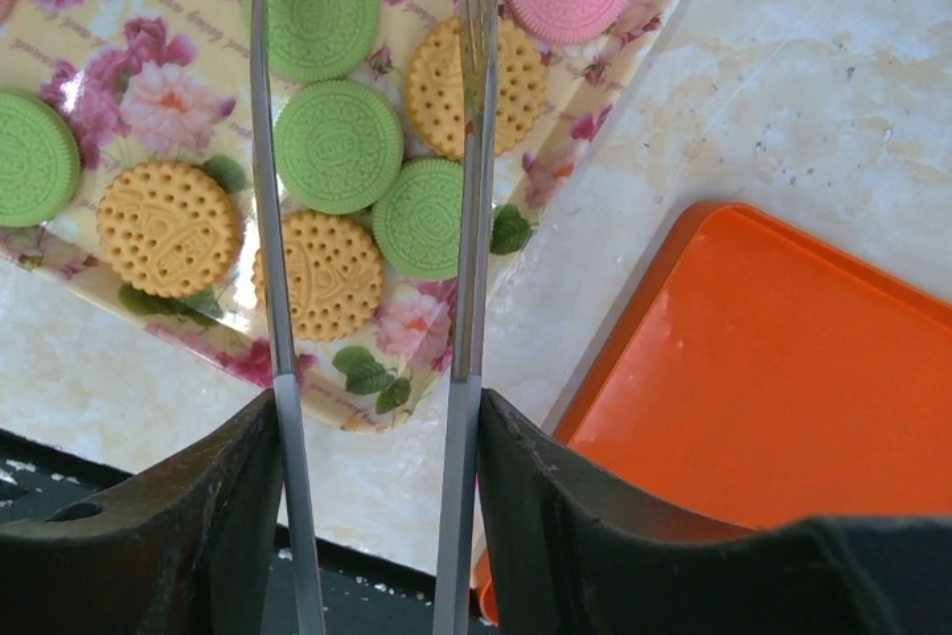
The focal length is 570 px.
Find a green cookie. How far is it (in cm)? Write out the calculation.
Position in the image: (7, 151)
Endpoints: (7, 91), (7, 225)
Span in pixels = 225 - 91 = 134 px
Real span ≈ 4.4 cm
Depth = focal length · real span / span in pixels = 570 · 4.4 / 134 = 18.7 cm
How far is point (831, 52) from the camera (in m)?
0.212
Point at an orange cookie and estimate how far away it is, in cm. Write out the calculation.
Position in the image: (169, 237)
Endpoints: (116, 177), (217, 278)
Span in pixels = √((217 - 116)² + (278 - 177)²) = 143 px
Real span ≈ 4.7 cm
Depth = focal length · real span / span in pixels = 570 · 4.7 / 143 = 18.7 cm
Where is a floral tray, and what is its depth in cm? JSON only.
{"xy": [135, 62], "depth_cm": 19.3}
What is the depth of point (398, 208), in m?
0.204
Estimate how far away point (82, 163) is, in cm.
20.1
